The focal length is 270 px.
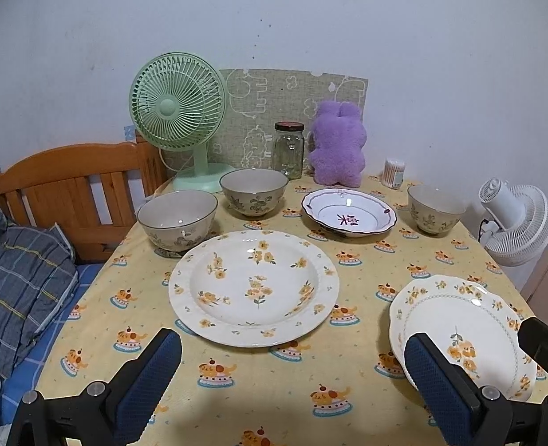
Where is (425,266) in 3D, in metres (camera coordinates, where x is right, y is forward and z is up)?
(0.248, 0.394, -0.066)

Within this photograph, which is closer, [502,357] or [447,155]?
[502,357]

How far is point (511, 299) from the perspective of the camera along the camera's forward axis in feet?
1.030

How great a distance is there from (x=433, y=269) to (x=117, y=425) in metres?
0.455

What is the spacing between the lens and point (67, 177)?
29.08 inches

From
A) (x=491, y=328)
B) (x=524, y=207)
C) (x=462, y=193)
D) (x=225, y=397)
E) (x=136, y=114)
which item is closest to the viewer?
(x=225, y=397)

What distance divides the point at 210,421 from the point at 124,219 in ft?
2.616

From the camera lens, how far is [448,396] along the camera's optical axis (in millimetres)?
58

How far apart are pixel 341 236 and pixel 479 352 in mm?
298

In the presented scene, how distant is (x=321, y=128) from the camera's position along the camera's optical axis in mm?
646

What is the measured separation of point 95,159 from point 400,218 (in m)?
0.876

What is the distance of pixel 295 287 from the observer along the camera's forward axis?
13.41 inches

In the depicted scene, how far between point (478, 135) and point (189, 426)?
1006 mm

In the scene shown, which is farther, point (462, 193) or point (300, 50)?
point (462, 193)

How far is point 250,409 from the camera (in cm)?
20.7

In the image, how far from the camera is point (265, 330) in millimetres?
253

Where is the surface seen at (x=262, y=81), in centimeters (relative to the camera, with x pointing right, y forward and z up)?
(-3.6, 65.3, 37.6)

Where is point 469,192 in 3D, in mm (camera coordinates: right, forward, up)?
(675, 771, 126)

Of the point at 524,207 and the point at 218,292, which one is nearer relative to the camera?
the point at 218,292

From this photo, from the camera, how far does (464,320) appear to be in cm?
28.0

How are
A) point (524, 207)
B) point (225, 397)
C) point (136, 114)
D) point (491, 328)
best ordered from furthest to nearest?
1. point (524, 207)
2. point (136, 114)
3. point (491, 328)
4. point (225, 397)

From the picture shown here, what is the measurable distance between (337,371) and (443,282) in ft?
0.648

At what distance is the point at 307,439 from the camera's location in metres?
0.179
